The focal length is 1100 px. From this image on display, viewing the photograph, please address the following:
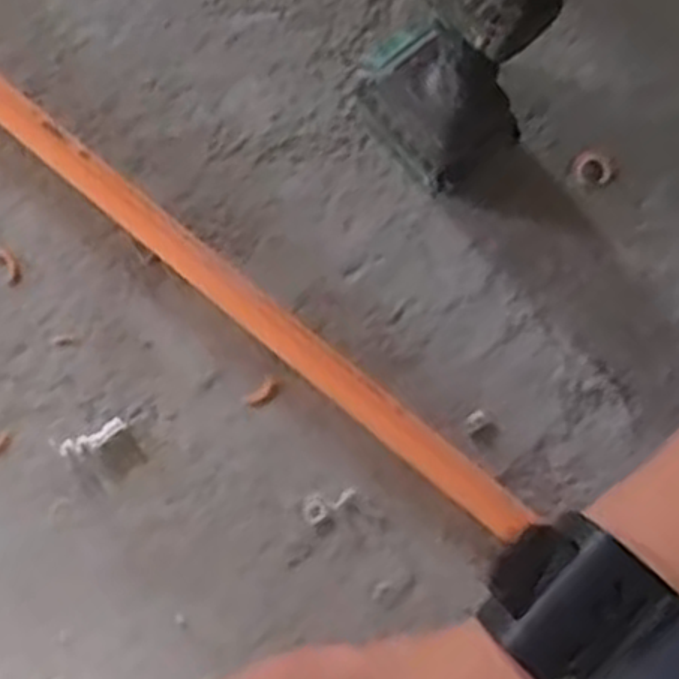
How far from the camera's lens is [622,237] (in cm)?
78.0

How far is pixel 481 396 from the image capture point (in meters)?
0.747

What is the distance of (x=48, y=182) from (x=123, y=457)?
0.654ft

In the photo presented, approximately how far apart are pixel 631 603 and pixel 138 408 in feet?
1.712

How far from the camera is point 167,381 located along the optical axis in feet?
2.426

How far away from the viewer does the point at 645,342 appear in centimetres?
76.6

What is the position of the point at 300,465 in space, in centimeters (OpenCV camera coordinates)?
(-2.6, 8.1, 73.0)

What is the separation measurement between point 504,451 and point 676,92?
13.65 inches

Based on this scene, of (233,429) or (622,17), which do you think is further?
(622,17)

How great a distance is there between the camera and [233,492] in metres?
0.727

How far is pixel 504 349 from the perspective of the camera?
753 mm

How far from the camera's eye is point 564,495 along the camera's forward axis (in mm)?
749

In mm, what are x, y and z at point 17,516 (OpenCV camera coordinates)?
(-207, 113, 711)

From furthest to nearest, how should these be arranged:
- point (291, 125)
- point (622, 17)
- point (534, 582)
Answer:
point (622, 17) > point (291, 125) > point (534, 582)

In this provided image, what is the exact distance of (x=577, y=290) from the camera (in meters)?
0.779

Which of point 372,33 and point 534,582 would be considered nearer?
point 534,582

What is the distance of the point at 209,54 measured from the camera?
78.9cm

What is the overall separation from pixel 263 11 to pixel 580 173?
0.858 feet

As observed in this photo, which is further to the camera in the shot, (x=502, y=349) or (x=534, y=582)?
(x=502, y=349)

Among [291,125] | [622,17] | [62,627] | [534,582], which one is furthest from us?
[622,17]

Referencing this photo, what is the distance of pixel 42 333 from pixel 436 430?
27.2 centimetres

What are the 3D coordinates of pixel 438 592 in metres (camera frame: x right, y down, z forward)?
(0.062, 0.158, 0.716)

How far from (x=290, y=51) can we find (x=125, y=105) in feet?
0.419
